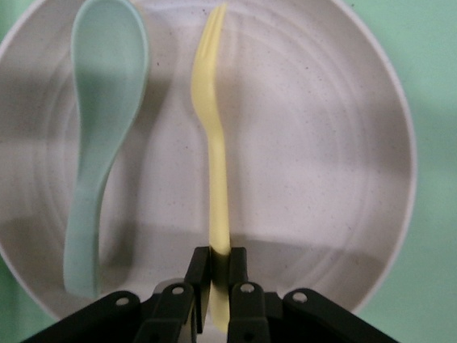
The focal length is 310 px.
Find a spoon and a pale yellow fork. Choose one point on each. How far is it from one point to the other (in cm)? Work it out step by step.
Spoon: pixel (111, 47), depth ≈ 13.0 cm
Pale yellow fork: pixel (205, 60), depth ≈ 14.4 cm
Gap in the image plane ≈ 3.8 cm
Depth gap = 14.4 − 13.0 = 1.4 cm
Straight-line distance = √(gap in the image plane² + depth gap²) = √(3.8² + 1.4²) = 4.0 cm
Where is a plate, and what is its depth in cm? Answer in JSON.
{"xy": [322, 153], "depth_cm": 15.7}
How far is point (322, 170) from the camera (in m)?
0.158
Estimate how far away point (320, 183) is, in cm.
15.9
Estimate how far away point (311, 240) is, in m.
0.165
